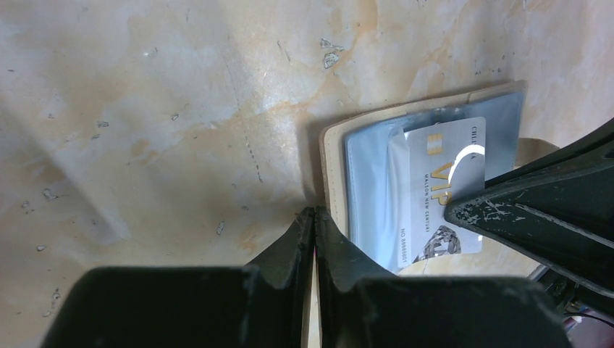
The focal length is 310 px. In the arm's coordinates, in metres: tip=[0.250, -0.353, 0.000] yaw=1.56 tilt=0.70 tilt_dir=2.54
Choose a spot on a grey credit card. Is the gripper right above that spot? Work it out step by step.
Grey credit card: at (446, 144)
Going straight down, the gripper lands at: (310, 213)
Gap right in the image ≈ 0.075 m
Gap up in the image ≈ 0.030 m
Image right, in the arm's axes = (cos(yaw), sin(yaw)) = (cos(1.56), sin(1.56)) = (0.011, 1.000)
Image up, in the arm's axes = (-sin(yaw), cos(yaw)) = (-1.000, 0.011)
Move = gap right × image right + gap up × image up = 0.075 × (0.011, 1.000) + 0.030 × (-1.000, 0.011) = (-0.029, 0.075) m
Goal = tip + move = (0.250, -0.353) + (-0.029, 0.075) = (0.221, -0.278) m
Length of the move = √((-0.029)² + 0.075²) = 0.080 m
Lined up (within 0.02 m)? 0.080 ≥ 0.02, so no
